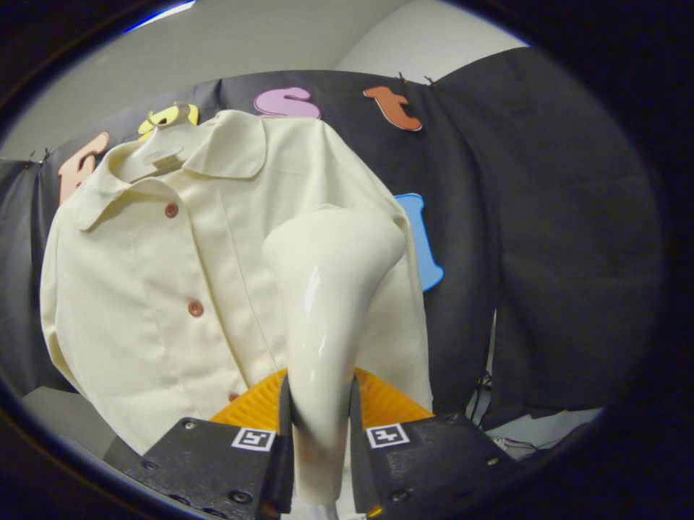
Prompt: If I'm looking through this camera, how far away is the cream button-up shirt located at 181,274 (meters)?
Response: 0.150 meters.

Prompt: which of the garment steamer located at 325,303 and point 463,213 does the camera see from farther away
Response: My answer is point 463,213.

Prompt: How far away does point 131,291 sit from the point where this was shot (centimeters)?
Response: 13.1 centimeters, roughly.

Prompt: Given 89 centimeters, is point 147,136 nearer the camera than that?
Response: Yes

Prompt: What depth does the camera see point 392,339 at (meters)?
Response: Around 0.196 meters.

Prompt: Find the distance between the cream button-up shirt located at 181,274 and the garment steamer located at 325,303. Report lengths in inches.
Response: 4.9 inches

